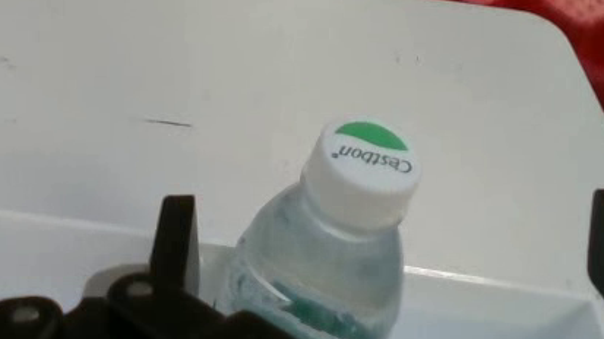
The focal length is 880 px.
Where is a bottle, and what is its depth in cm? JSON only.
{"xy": [316, 263], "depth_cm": 27.3}
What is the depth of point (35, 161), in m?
0.481
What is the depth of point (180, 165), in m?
0.498
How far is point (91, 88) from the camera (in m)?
0.529
